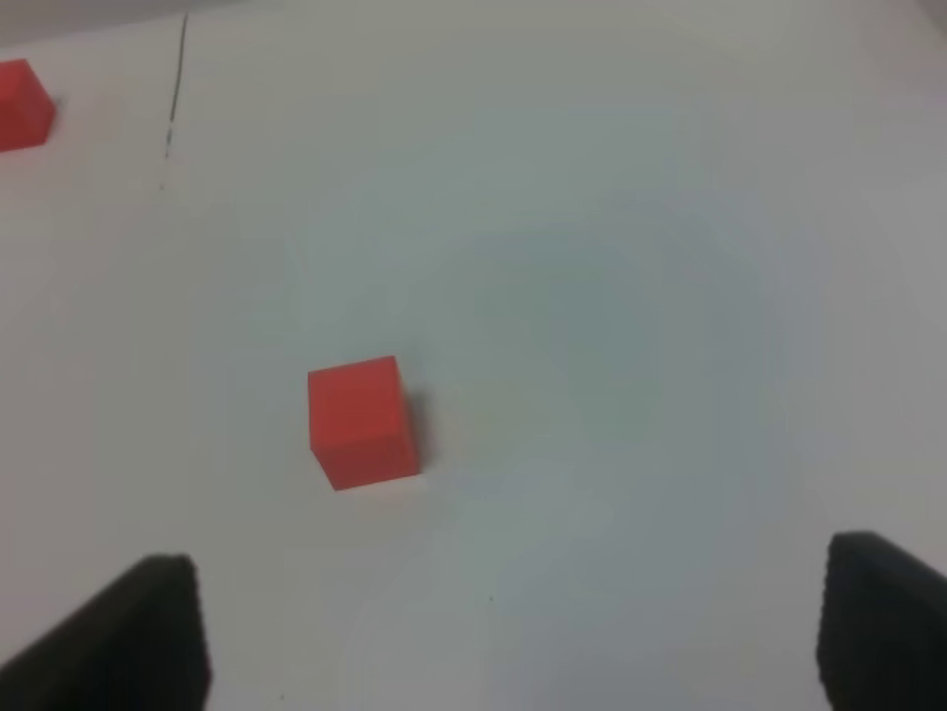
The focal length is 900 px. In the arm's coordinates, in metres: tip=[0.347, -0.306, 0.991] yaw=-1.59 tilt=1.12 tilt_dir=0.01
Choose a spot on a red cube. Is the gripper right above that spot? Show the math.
Red cube: pixel (360, 421)
Spot straight below the gripper: below the picture
Error right in the picture ≈ -0.050 m
Error up in the picture ≈ 0.170 m
Picture right, in the arm's axes = (cos(yaw), sin(yaw)) = (cos(-1.59), sin(-1.59)) = (-0.019, -1.000)
Picture up, in the arm's axes = (-sin(yaw), cos(yaw)) = (1.000, -0.019)
Move = error right * picture right + error up * picture up = -0.050 * (-0.019, -1.000) + 0.170 * (1.000, -0.019) = (0.171, 0.047) m
New position = tip + move = (0.347, -0.306) + (0.171, 0.047) = (0.518, -0.259) m
Length of the move = sqrt(0.171^2 + 0.047^2) = 0.177 m
Lined up (within 0.02 m)? 0.177 >= 0.02, so no
